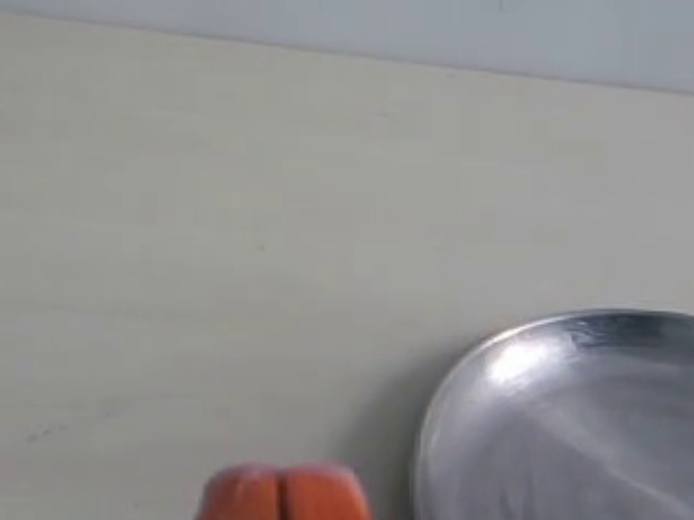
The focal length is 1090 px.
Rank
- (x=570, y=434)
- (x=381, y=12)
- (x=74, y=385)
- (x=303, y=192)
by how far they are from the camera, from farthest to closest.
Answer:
1. (x=381, y=12)
2. (x=303, y=192)
3. (x=570, y=434)
4. (x=74, y=385)

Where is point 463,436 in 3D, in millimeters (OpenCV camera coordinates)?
(42, 64, 397)

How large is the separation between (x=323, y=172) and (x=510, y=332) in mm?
158

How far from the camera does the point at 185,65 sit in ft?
2.066

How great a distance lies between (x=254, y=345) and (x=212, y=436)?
0.183 feet

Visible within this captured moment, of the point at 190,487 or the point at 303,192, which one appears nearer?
the point at 190,487

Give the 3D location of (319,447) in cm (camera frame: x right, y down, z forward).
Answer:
(-1.0, 6.7, 38.7)

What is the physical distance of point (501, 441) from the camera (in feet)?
1.325

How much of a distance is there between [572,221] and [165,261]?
0.215 meters

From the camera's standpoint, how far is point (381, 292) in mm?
476

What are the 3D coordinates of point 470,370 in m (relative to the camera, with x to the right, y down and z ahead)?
(0.047, 0.042, 0.420)

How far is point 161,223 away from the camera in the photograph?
48.7 centimetres

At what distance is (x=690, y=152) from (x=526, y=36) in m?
0.124

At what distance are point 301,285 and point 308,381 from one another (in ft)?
0.207

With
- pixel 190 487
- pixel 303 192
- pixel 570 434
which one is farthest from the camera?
pixel 303 192

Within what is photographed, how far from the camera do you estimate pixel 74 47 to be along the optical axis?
621 mm

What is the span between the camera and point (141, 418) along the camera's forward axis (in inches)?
15.02

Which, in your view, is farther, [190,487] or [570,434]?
[570,434]

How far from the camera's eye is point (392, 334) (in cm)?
45.2

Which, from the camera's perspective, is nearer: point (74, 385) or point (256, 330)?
point (74, 385)

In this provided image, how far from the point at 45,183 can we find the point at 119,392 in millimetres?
146

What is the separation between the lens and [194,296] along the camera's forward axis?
44.6cm

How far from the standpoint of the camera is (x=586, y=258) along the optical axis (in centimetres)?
53.2
